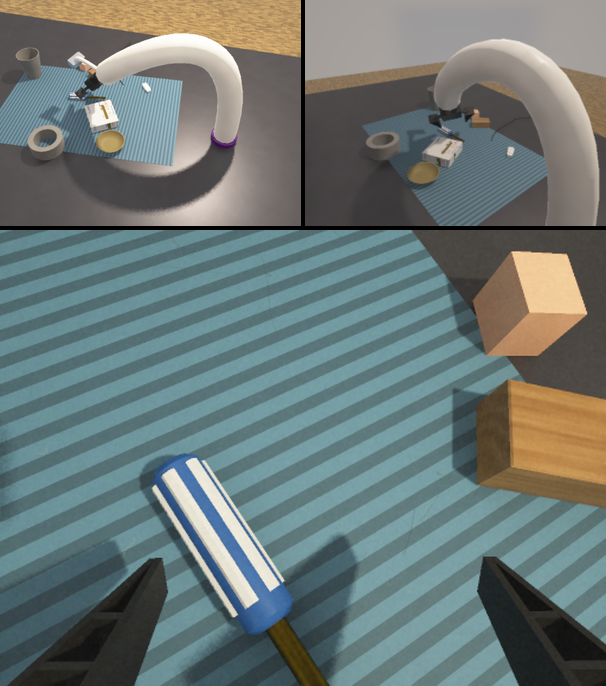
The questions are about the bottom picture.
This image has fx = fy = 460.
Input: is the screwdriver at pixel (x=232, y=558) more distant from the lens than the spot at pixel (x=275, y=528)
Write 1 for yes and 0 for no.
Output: 0
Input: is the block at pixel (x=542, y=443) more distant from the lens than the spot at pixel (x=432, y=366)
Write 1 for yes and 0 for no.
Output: 0
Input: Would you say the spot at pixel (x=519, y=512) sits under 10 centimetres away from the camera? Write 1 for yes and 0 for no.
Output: 0
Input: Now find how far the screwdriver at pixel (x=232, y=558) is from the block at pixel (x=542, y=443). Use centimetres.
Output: 13.6 centimetres
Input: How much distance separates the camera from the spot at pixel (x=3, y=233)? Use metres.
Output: 0.216 metres
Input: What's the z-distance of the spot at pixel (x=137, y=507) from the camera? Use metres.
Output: 0.185 metres
